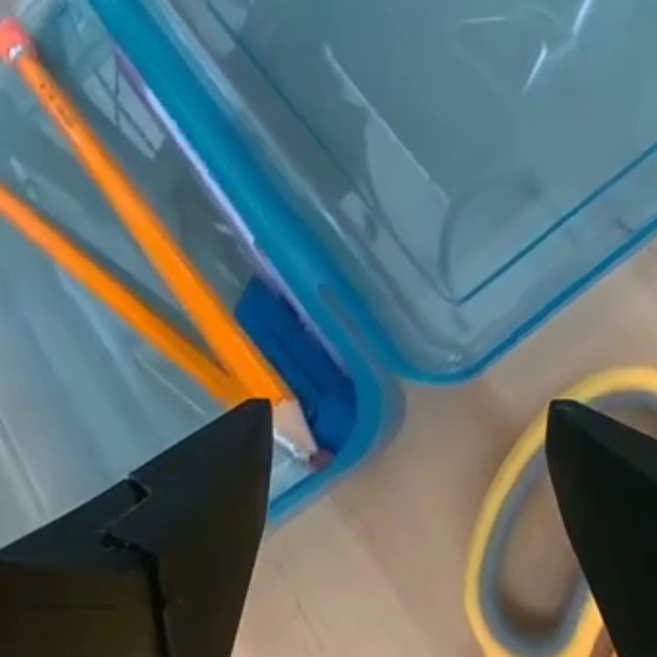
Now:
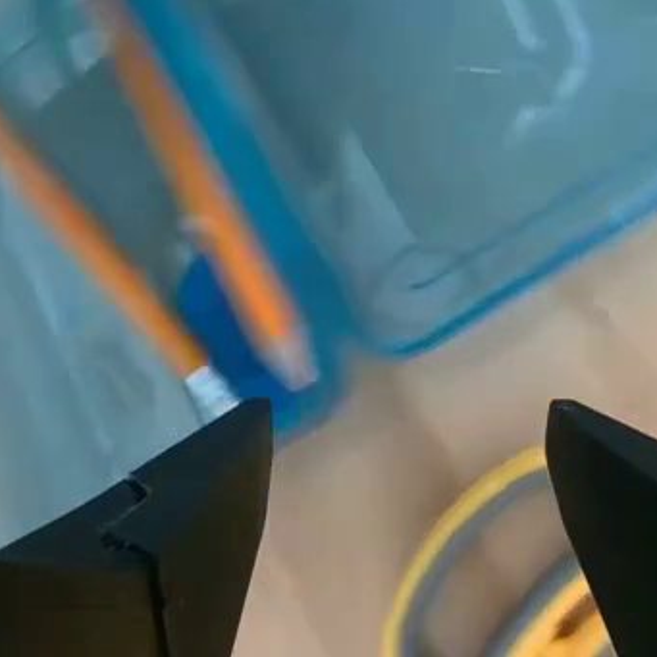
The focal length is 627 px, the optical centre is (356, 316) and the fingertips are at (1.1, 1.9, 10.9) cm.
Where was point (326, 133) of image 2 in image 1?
[346, 127]
